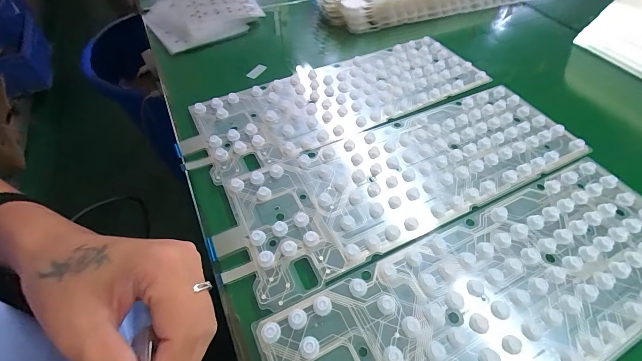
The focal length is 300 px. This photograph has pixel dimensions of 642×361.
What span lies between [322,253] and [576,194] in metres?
0.228

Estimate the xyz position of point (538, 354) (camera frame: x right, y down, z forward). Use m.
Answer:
(0.138, 0.111, 0.189)

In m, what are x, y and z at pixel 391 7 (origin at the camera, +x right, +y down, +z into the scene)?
(0.102, -0.248, 0.428)

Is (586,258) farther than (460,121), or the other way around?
(460,121)

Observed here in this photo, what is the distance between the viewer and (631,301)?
208mm

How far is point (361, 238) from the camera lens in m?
0.232

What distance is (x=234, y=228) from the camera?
236 mm

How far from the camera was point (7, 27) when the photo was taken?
802 millimetres

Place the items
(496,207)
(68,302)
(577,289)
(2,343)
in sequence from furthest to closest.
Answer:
(496,207) > (577,289) > (2,343) > (68,302)

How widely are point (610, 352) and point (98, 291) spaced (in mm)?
300

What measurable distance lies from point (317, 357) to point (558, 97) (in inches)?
24.10

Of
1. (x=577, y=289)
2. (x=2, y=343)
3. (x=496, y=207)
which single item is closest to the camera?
(x=2, y=343)

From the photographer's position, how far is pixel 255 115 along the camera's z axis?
31.5cm

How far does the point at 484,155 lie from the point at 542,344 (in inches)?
6.35

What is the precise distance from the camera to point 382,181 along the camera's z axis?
0.876 ft

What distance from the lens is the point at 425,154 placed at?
28.9 centimetres

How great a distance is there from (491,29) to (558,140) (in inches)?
17.33

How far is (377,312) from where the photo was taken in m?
0.202

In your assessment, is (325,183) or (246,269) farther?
(325,183)

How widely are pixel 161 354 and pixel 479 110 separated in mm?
349

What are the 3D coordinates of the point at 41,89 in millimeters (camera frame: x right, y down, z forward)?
(-819, -268, 873)

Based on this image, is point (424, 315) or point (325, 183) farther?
point (325, 183)

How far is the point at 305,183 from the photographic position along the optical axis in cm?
26.3
